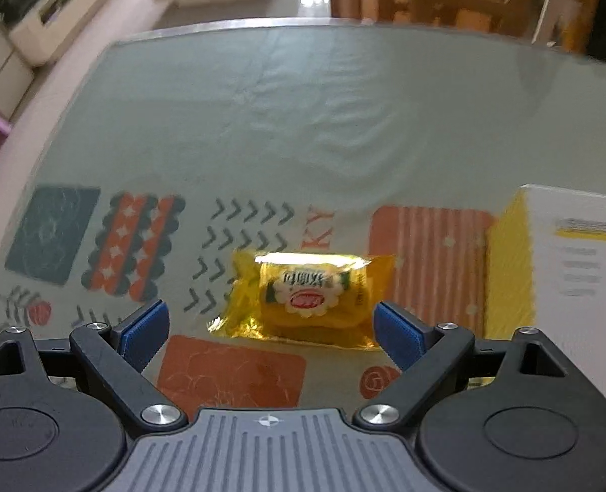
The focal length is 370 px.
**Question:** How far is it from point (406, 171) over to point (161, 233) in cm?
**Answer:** about 21.9 centimeters

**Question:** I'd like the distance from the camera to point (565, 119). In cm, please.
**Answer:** about 31.9 centimeters

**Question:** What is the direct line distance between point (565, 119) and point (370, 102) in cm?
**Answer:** about 22.7 centimeters

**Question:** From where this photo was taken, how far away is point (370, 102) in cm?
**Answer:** about 34.4 centimeters

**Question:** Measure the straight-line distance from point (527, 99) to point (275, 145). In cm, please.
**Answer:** about 28.1 centimeters

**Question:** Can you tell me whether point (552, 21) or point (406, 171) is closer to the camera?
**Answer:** point (406, 171)

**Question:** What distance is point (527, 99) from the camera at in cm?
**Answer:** about 33.2 centimeters

